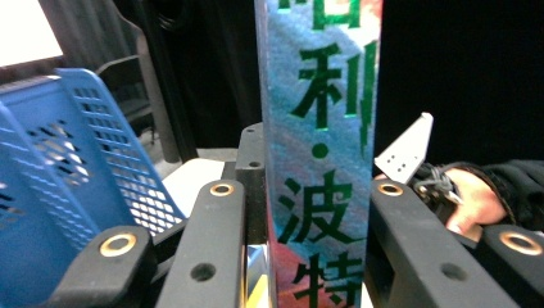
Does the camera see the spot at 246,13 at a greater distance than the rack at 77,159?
yes

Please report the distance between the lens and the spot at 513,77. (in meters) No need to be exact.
0.66 m

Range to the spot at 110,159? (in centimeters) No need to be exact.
37 cm

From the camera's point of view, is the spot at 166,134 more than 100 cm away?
yes

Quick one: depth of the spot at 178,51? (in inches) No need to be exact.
55 in

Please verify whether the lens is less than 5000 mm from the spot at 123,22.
yes

